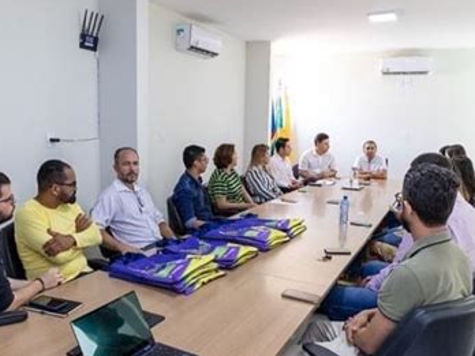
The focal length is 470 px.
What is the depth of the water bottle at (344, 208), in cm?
319.7
